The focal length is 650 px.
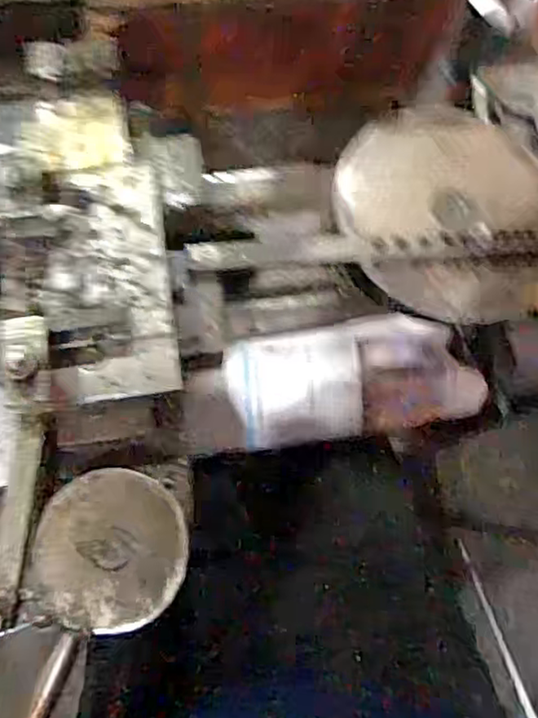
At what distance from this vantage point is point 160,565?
0.431 meters

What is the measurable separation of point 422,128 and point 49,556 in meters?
0.463

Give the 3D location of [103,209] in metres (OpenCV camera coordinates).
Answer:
(-0.123, -0.111, 0.459)

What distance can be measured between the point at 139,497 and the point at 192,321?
140 millimetres

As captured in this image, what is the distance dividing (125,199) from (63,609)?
0.282 m

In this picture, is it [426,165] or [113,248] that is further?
[426,165]

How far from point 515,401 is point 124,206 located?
0.462 meters

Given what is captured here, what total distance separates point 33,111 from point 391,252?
32.2 cm

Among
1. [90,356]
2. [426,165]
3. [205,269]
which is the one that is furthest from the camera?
[426,165]

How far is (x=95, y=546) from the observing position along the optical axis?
1.413 feet

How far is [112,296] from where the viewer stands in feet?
1.449

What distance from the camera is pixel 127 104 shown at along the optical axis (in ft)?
1.731

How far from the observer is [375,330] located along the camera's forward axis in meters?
0.612

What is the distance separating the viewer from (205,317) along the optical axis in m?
0.507

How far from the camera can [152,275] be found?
0.446 m

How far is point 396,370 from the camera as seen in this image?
2.038 ft

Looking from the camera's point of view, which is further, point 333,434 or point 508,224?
point 333,434

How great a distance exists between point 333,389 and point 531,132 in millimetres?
367

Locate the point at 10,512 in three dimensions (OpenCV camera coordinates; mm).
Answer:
(-173, 100, 429)

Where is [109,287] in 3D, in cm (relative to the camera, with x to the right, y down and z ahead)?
(-11.3, -5.2, 44.5)

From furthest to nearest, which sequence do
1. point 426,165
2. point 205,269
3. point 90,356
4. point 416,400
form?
1. point 416,400
2. point 426,165
3. point 205,269
4. point 90,356

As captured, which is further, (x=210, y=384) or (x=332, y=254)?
(x=210, y=384)

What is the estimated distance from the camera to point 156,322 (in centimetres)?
44.1
